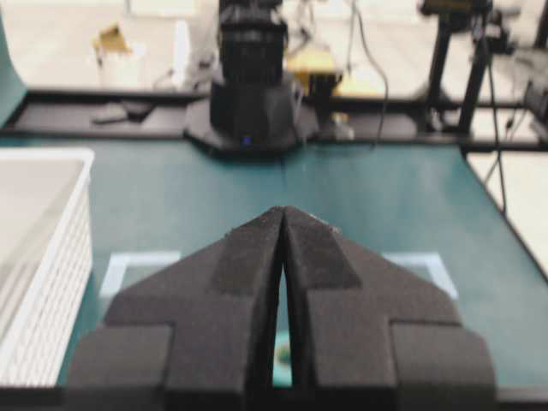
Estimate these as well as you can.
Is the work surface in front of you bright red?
No, the work surface is teal.
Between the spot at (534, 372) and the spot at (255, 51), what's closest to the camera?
the spot at (534, 372)
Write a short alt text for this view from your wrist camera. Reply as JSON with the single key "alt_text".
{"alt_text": "Dark gripper fingers over a teal work surface, with a white bin at the left and a black robot base at the far edge."}
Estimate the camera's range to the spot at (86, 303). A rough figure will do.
approx. 504mm
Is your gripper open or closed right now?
It looks closed.
